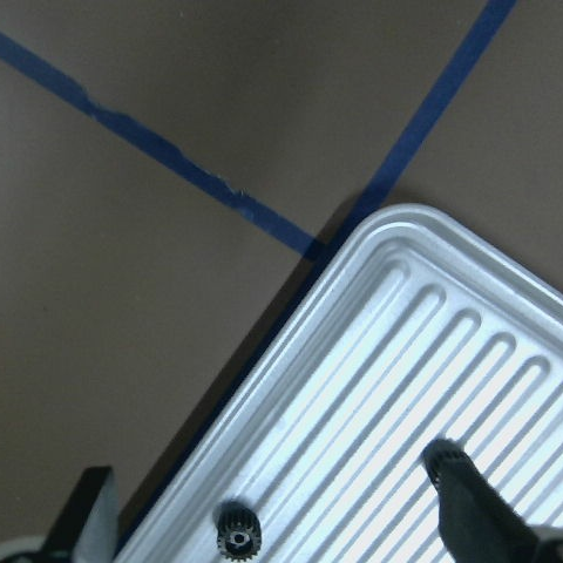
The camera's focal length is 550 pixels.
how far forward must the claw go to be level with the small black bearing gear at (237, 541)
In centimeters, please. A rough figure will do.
10 cm
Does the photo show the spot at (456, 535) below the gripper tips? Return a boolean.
true
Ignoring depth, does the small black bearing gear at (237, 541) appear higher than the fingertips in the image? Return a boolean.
false
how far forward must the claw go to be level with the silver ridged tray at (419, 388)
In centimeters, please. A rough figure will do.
10 cm
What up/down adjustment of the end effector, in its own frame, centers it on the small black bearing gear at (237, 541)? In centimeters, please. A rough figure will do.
8 cm down
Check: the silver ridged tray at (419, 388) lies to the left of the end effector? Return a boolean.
false
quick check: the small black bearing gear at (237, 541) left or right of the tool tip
left
